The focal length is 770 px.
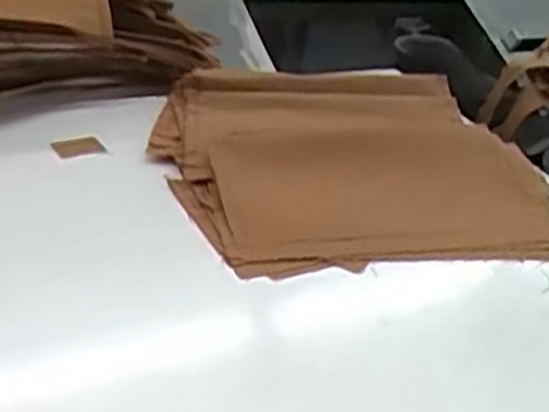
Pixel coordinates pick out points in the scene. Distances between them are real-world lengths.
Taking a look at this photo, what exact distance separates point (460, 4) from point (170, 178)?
0.72 m

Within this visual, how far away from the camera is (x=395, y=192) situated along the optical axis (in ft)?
1.67

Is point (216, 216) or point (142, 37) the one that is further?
point (142, 37)

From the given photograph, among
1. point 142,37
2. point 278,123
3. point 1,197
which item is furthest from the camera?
point 142,37

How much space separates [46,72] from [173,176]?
143 millimetres

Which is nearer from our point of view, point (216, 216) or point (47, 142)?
point (216, 216)

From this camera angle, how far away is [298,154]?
1.693 feet

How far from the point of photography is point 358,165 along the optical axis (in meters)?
0.52

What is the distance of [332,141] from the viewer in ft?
1.76

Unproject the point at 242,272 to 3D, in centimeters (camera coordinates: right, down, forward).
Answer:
(-1.8, 3.8, 43.3)

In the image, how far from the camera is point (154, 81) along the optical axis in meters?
0.63

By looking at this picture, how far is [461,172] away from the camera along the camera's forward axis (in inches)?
21.01

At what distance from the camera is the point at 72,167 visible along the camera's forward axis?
523 mm

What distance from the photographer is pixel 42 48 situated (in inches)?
21.92

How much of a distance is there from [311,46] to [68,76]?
21.31 inches

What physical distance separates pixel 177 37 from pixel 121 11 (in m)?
0.05

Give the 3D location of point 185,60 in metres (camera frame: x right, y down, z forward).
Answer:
(-0.072, -0.119, 0.627)

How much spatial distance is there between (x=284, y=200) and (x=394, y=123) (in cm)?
13.1

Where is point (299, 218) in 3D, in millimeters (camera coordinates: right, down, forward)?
(15, 8, 472)

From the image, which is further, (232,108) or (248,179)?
(232,108)

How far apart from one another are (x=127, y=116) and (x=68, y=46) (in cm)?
6.7

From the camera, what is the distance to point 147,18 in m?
0.61

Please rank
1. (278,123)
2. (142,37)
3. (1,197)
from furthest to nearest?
1. (142,37)
2. (278,123)
3. (1,197)
